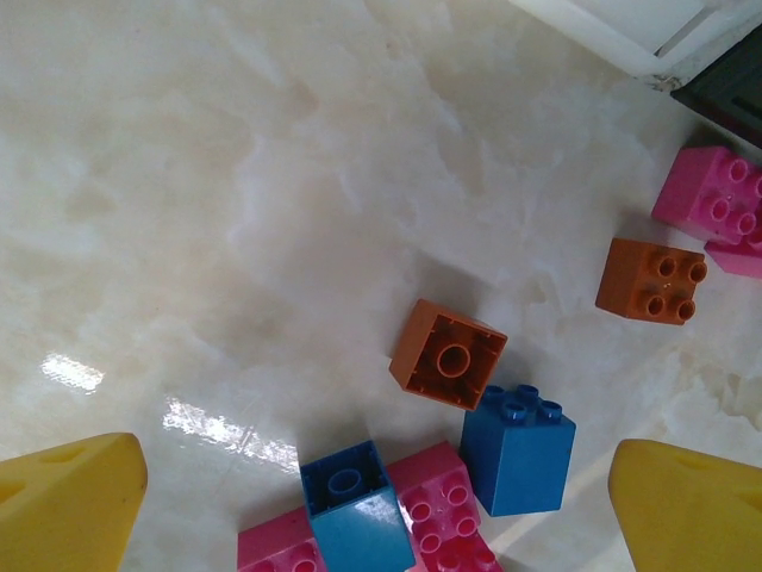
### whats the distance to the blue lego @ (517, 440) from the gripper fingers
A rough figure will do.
100 mm

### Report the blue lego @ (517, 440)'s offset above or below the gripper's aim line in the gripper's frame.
down by 56 mm

